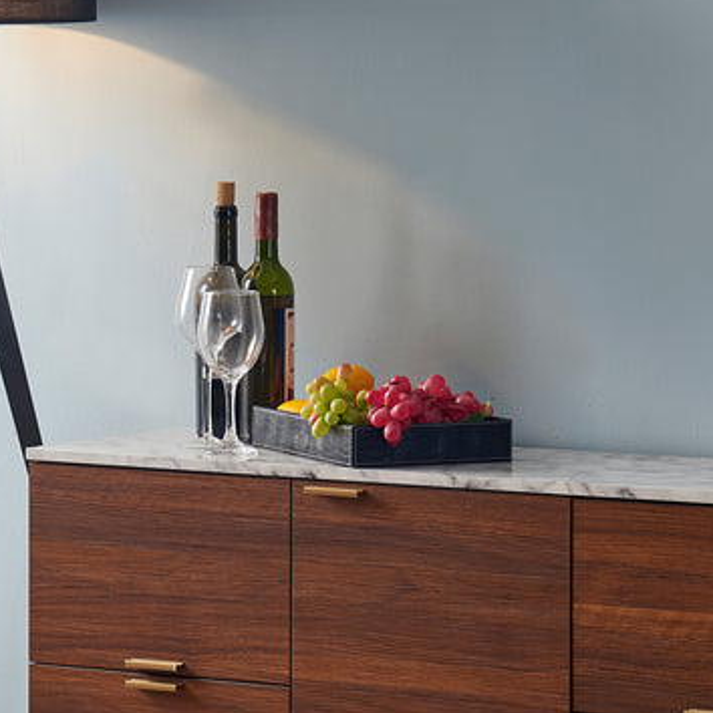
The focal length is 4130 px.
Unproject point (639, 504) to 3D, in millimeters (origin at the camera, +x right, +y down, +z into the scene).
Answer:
(357, 187, 5215)

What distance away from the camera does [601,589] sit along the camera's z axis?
527cm

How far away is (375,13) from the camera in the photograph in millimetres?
6157

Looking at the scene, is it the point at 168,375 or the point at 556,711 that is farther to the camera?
the point at 168,375

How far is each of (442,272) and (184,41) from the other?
0.60 meters

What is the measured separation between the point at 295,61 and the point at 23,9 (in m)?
0.45

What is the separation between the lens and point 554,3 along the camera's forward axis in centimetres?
593

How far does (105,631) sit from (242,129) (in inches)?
35.7

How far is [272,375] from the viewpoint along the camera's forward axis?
598cm

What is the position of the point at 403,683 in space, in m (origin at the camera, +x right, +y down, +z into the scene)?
(0.06, 0.44, 5.50)

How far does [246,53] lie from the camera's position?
6327 millimetres

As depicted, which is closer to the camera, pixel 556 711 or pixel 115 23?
pixel 556 711

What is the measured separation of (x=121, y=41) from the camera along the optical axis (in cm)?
649

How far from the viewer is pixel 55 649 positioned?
592 cm

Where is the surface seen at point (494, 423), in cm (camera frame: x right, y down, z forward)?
(19, 9, 567)

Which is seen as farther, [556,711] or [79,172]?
[79,172]

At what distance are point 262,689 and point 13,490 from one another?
1.15 m

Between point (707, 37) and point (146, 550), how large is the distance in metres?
1.06

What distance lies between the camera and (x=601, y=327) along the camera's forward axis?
5.94m

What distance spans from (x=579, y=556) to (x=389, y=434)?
1.23ft

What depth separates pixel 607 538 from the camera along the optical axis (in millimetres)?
5249
